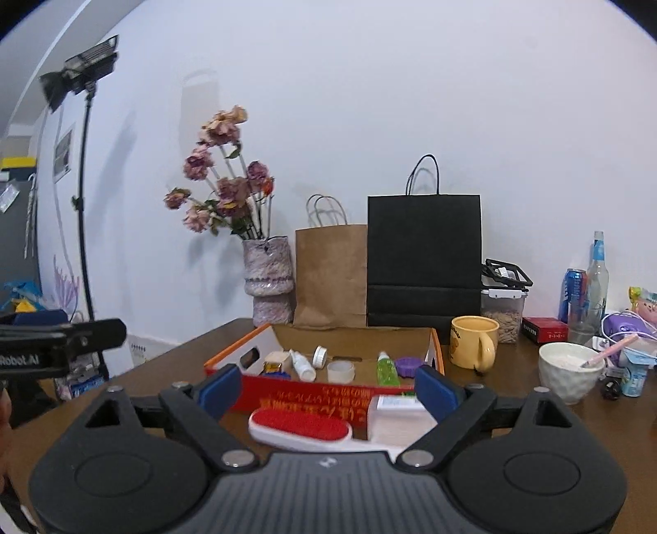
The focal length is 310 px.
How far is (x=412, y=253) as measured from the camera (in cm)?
63.2

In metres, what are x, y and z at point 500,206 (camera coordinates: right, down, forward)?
(0.415, -0.221, 0.635)

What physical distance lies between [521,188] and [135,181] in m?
1.388

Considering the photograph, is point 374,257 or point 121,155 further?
point 121,155

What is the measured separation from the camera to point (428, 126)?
651 mm

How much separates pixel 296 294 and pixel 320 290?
0.085 m

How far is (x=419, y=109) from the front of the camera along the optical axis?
64.8 centimetres

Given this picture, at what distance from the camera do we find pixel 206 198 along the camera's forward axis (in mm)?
917

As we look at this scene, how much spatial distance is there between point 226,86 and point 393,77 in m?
0.562

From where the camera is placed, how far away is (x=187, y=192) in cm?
77.4

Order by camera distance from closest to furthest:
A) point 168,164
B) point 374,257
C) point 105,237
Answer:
1. point 374,257
2. point 168,164
3. point 105,237

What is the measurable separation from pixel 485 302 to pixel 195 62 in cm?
127.0

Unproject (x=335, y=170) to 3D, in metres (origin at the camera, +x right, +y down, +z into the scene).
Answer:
(0.015, -0.335, 0.761)

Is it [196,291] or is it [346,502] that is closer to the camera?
[346,502]

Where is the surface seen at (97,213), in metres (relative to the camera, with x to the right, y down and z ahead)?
(-1.188, -0.429, 1.194)

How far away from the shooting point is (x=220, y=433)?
6.4cm

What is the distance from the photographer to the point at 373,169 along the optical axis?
28.59 inches

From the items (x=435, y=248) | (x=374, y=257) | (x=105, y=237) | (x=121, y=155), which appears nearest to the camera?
(x=435, y=248)

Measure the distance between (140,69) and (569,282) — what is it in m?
1.850

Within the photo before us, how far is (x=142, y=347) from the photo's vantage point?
3.999ft

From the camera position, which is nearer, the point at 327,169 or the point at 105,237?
the point at 327,169

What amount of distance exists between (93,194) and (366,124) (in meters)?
1.428

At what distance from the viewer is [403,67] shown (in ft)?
2.059
